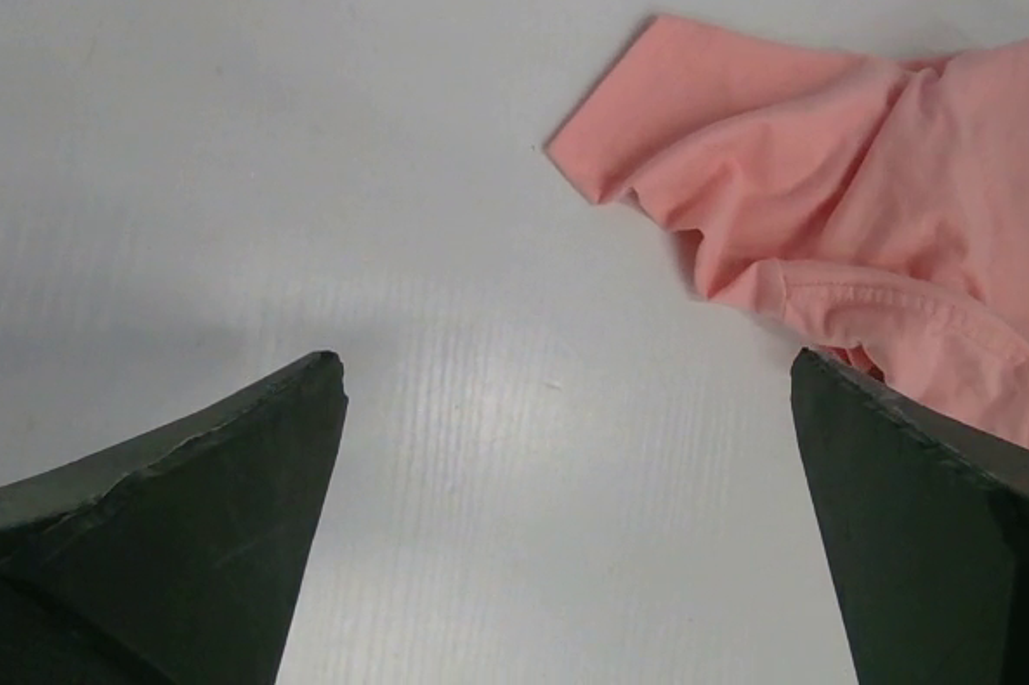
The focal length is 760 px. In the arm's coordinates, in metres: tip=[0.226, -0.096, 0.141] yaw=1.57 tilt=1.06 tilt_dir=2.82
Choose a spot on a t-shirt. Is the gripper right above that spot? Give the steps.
T-shirt: pixel (875, 217)
Spot straight below the gripper: (390, 364)
Offset right in the image: about 0.196 m
Offset up in the image: about 0.063 m
Image right, in the arm's axes = (cos(yaw), sin(yaw)) = (cos(1.57), sin(1.57)) = (0.001, 1.000)
Image up, in the arm's axes = (-sin(yaw), cos(yaw)) = (-1.000, 0.001)
Move = offset right * image right + offset up * image up = 0.196 * (0.001, 1.000) + 0.063 * (-1.000, 0.001) = (-0.063, 0.196) m
New position = tip + move = (0.226, -0.096) + (-0.063, 0.196) = (0.163, 0.100) m
Distance to move = sqrt((-0.063)^2 + 0.196^2) = 0.206 m
Lined up (within 0.02 m)? 0.206 >= 0.02, so no
